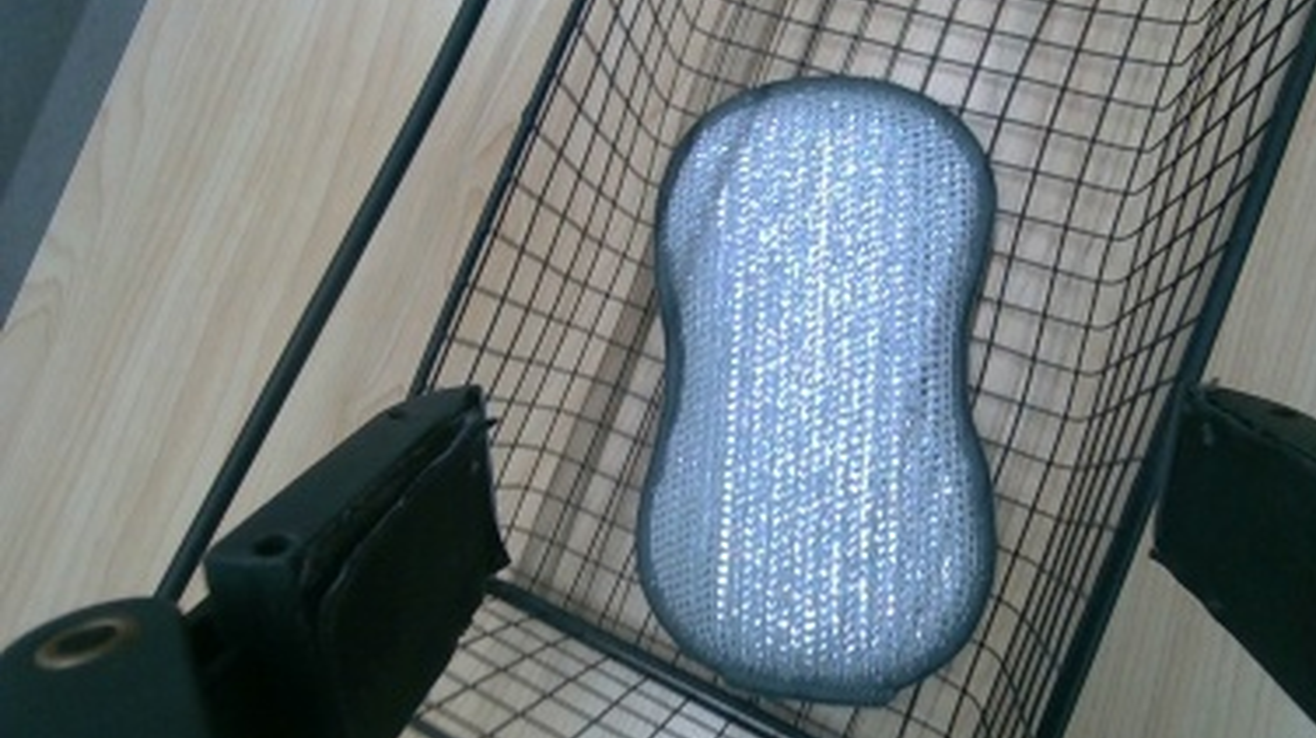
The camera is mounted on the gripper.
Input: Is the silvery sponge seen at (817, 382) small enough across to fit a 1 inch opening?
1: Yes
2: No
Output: 2
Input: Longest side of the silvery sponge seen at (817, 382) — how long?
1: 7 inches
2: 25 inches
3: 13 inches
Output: 1
